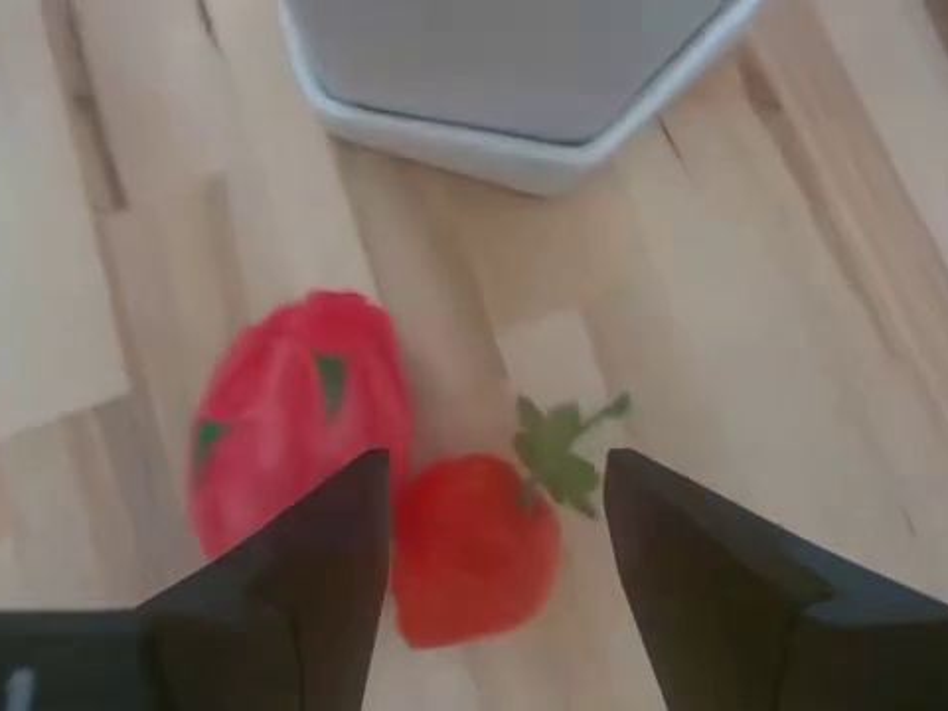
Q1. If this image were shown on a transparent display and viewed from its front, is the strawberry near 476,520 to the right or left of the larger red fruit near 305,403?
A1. right

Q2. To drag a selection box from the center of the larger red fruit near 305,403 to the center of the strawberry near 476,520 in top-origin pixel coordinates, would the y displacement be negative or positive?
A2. positive

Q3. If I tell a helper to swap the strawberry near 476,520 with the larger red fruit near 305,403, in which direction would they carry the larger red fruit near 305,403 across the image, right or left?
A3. right

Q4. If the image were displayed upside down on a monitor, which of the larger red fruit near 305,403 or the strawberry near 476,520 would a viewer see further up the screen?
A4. the strawberry

